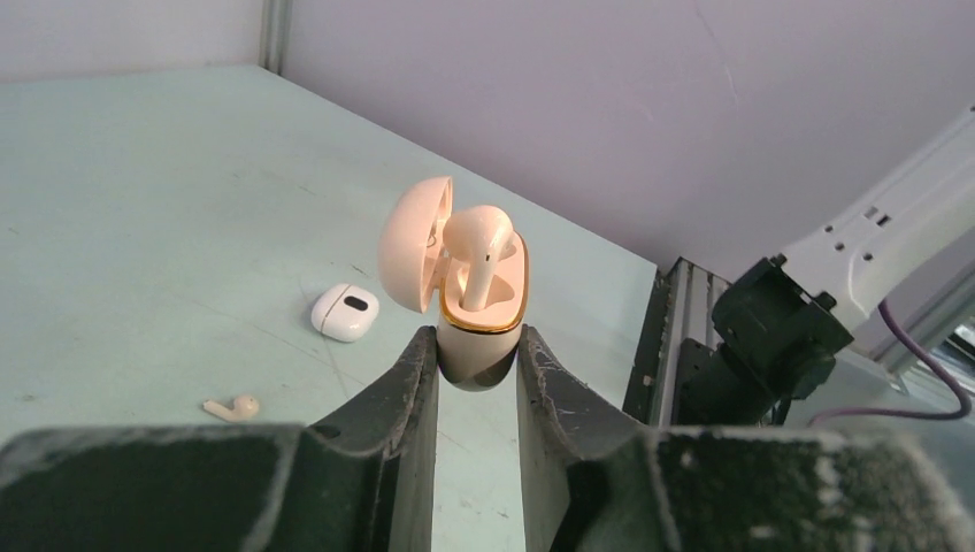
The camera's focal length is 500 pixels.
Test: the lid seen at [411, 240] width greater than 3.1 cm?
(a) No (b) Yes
a
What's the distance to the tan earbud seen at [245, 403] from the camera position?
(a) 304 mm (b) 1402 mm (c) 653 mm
a
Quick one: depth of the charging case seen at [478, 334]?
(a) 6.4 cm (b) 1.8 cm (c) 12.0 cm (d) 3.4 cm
c
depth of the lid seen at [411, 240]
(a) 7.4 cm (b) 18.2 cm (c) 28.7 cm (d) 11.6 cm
d
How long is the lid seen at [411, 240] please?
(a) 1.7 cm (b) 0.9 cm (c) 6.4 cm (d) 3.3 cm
d
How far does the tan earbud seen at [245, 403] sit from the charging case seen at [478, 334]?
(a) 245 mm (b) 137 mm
a
